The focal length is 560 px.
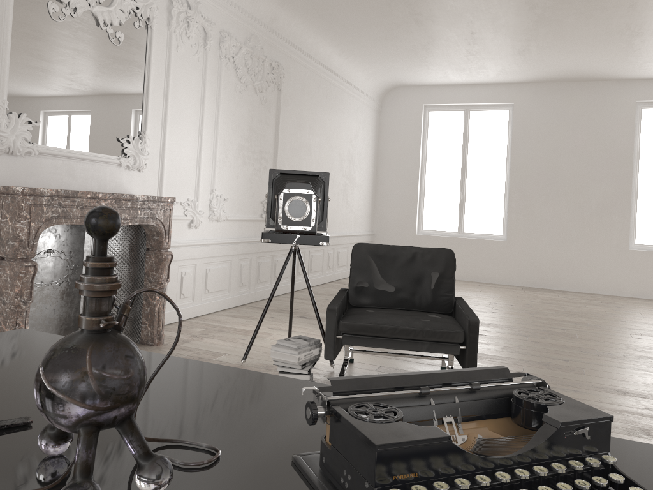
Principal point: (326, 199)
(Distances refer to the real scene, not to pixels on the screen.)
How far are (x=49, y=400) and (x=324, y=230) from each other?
4.12 meters

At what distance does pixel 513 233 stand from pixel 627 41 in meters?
4.00

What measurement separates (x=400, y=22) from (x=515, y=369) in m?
4.92

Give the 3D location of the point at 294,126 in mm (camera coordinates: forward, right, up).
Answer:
(7968, -446, 1035)

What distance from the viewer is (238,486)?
65 centimetres

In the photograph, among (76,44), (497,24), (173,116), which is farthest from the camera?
(497,24)

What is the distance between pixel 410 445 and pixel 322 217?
4.15 metres

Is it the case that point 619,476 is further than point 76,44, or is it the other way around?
point 76,44

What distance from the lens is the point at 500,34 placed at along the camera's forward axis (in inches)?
313

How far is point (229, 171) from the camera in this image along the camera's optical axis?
21.1 ft

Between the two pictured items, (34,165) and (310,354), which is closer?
(310,354)

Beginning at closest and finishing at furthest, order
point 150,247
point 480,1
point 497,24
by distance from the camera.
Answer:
point 150,247, point 480,1, point 497,24

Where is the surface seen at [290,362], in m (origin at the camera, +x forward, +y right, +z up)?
(3.48, -0.22, -1.01)

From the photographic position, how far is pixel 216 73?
20.0 feet

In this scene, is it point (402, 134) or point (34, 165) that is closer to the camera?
point (34, 165)

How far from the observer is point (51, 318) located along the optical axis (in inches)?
172

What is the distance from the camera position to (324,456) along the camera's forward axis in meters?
0.67

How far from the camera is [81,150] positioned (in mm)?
4433

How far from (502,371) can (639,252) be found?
10.4 metres

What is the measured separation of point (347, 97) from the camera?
9865 mm

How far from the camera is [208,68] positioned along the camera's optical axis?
5953mm

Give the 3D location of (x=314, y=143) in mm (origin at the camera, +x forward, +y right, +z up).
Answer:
(8619, -190, 866)

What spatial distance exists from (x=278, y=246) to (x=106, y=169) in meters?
3.31
